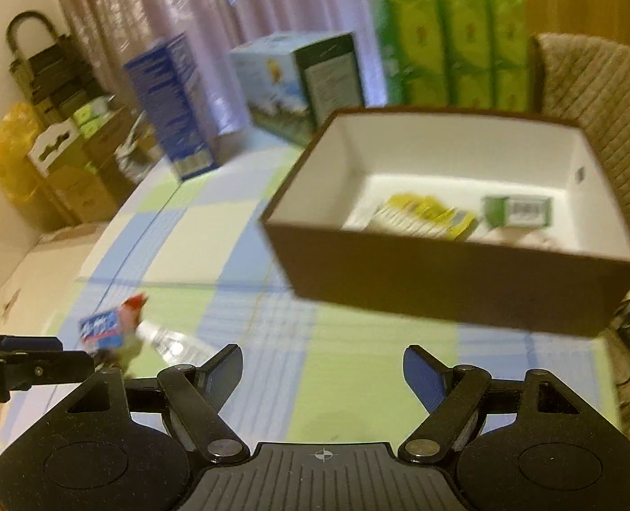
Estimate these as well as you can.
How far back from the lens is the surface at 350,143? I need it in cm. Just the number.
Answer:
48.2
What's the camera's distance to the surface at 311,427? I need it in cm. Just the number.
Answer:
27.6
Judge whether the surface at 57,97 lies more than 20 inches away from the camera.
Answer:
yes
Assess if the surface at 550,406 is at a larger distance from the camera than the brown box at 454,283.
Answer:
no
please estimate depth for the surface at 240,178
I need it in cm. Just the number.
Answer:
60.5
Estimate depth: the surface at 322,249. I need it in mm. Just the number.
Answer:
297
